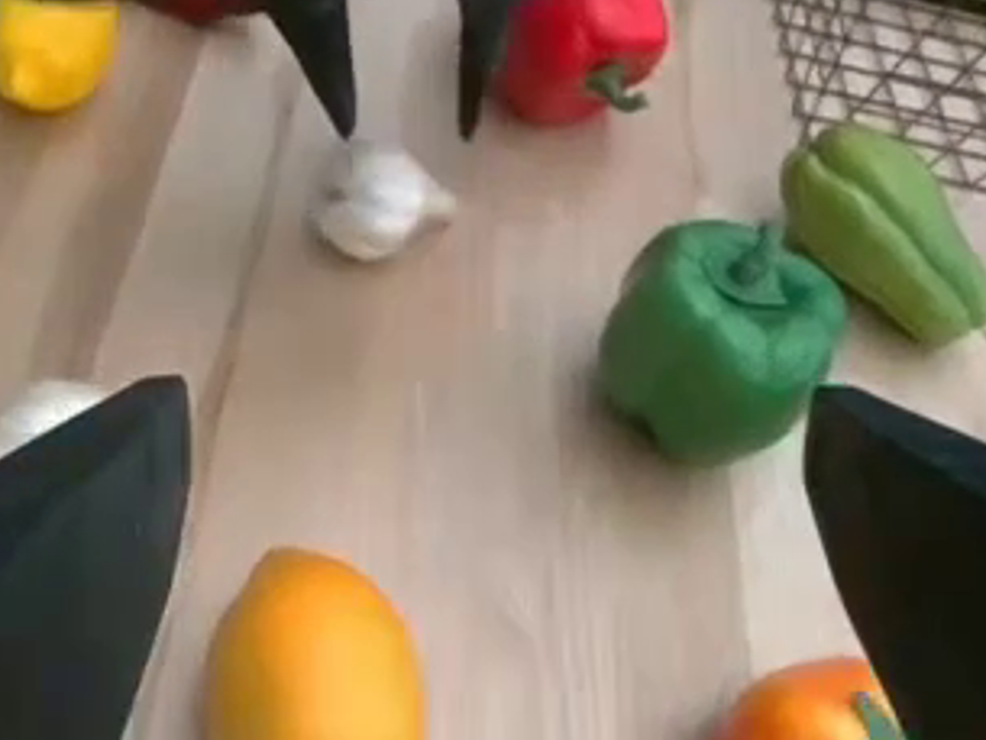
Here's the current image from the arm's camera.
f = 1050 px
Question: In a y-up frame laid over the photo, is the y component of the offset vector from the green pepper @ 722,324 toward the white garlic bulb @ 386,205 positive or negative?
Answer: positive

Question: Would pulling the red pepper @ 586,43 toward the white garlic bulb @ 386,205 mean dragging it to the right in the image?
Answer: no

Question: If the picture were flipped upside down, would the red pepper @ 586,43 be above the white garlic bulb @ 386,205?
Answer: no

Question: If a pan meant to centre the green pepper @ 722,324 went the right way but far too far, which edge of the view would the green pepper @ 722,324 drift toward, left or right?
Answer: left

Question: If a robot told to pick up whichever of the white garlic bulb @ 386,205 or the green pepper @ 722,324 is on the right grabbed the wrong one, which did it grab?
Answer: the white garlic bulb

